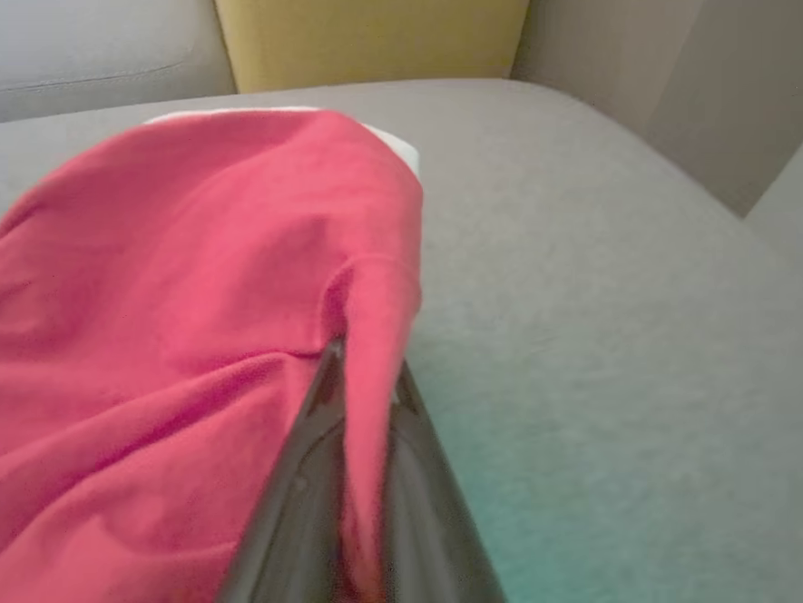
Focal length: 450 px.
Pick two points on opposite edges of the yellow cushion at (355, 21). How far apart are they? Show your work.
True size ≈ 31.2 cm
Opposite edges: (220, 21), (524, 21)
Apparent size = 524 - 220 = 304 px
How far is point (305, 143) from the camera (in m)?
0.115
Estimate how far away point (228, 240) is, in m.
0.112
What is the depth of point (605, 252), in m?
0.228
